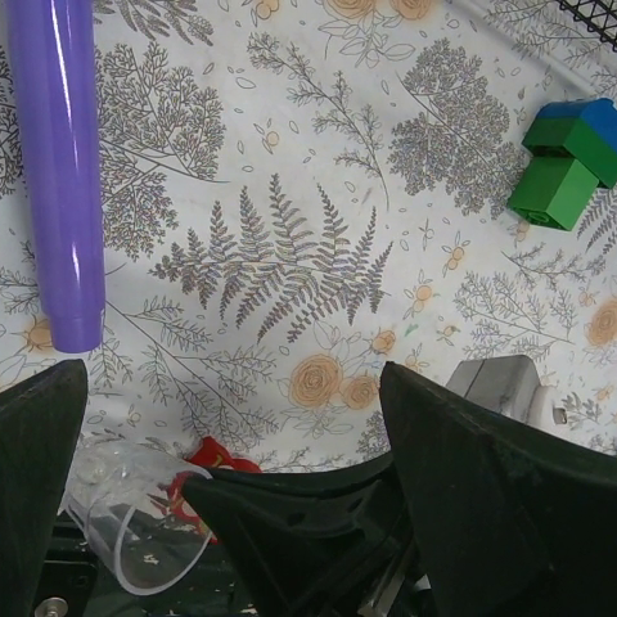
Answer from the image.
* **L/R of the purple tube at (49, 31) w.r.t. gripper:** Left
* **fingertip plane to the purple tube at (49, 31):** 12.6 centimeters
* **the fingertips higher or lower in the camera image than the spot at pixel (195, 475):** Higher
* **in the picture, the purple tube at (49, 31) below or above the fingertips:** Above
